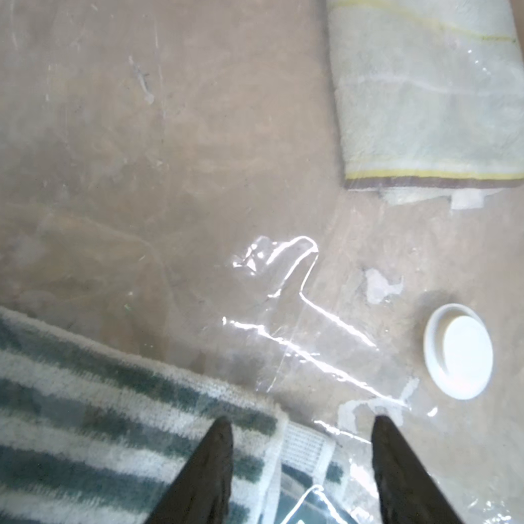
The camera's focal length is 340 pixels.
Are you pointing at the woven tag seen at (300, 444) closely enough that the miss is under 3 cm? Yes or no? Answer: No
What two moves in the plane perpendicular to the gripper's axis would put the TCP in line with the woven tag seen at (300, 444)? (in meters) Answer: 0.003 left / 0.064 down
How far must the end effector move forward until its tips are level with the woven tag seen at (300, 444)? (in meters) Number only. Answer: 0.041
